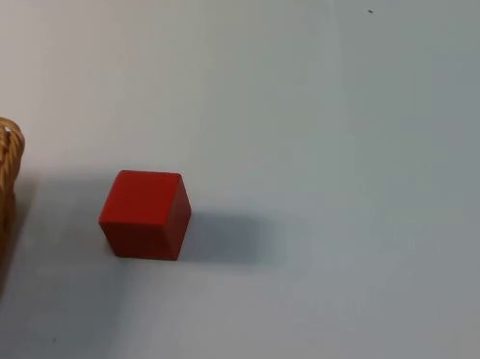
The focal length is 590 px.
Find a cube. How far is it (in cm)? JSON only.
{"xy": [146, 214], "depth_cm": 42.8}
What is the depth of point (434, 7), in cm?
67.5
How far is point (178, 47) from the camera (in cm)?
63.6
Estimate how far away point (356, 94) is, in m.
0.580
